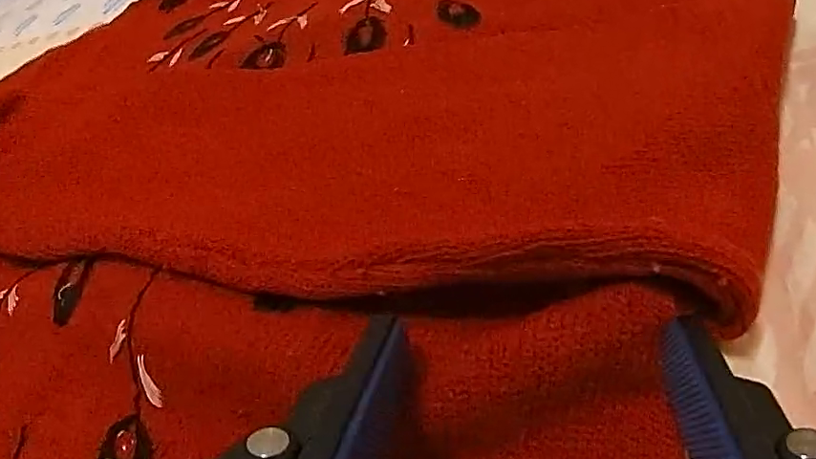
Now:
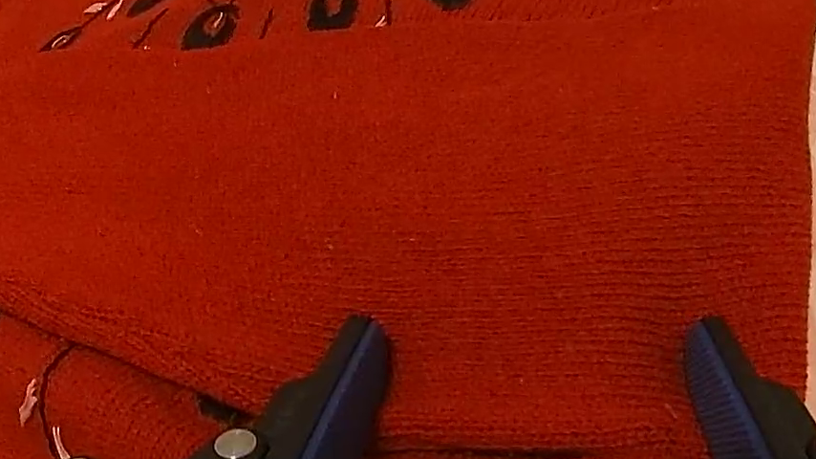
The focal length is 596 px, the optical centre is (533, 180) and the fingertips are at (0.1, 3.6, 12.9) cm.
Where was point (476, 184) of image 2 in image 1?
[485, 155]
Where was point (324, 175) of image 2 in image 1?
[368, 159]
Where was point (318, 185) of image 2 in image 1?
[364, 167]
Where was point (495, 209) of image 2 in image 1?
[500, 172]
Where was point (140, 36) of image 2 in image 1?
[203, 75]
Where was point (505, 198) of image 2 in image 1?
[515, 168]
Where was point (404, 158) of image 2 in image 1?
[428, 141]
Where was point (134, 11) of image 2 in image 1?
[194, 56]
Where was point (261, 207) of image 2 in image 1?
[317, 186]
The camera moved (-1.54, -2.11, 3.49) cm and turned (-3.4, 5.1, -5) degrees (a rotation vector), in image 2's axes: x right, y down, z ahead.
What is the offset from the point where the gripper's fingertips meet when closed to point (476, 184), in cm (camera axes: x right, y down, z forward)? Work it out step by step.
Match in image 1: (485, 155)
Lens distortion: small
Corrected for the turn = (485, 155) rotated by (3.4, -5.1, 5) degrees = (435, 112)
Shift in y = 112 - 184 = -72 px
Pixels from centre = 112 - 180 = -68 px
Depth = (focal length * move down - pixels from centre * move ahead) / shift = (596 * (-2.11) - (-68) * 3.49) / (-72) = (-1257.56 - (-237.32)) / (-72) = -1020.24 / (-72) = 14.2 cm
Right of the camera = (x - centre x) * depth / focal length = (476 - 533) * 14.2 / 596 = -1.4 cm
Down from the camera = (y - centre y) * depth / focal length = (184 - 180) * 14.2 / 596 = 0.1 cm
From the fingertips = (right, down, depth) - fingertips = (-1.4, 0.1, 14.2) - (0.1, 3.6, 12.9) = (-1.5, -3.5, 1.3) cm
Would closing now pinch that exact spot? no
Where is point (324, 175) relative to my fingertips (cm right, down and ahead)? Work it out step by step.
Match in image 1: (368, 159)
Lens distortion: small
Corrected for the turn = (368, 159) rotated by (3.4, -5.1, 5) degrees = (313, 105)
Shift in y = 105 - 175 = -70 px
Pixels from centre = 105 - 180 = -75 px
Depth = (focal length * move down - pixels from centre * move ahead) / shift = (596 * (-2.11) - (-75) * 3.49) / (-70) = (-1257.56 - (-261.75)) / (-70) = -995.81 / (-70) = 14.2 cm
Right of the camera: about -5.2 cm
Down from the camera: about -0.1 cm
From the fingertips = (right, down, depth) - fingertips = (-5.2, -0.1, 14.2) - (0.1, 3.6, 12.9) = (-5.3, -3.7, 1.3) cm
Would closing now pinch that exact spot? no
